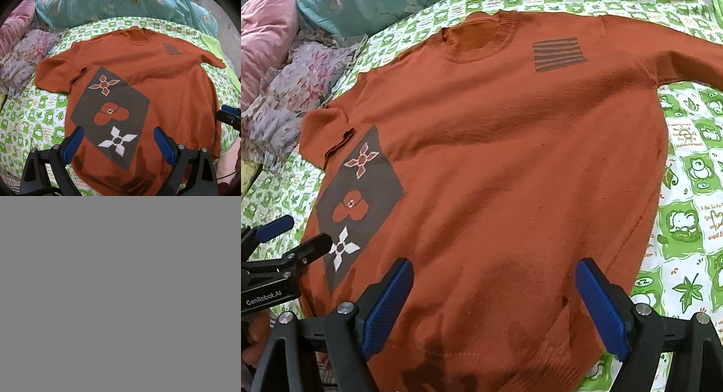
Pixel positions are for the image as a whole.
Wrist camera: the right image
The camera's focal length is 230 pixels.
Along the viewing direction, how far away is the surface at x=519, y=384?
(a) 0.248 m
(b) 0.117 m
(b) 0.117 m
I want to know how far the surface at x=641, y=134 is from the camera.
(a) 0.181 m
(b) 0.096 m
(a) 0.181 m
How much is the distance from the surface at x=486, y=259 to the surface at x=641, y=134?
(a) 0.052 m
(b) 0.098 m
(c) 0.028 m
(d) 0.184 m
(d) 0.184 m
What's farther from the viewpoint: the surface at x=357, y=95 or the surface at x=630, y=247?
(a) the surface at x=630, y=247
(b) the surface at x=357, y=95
(b) the surface at x=357, y=95
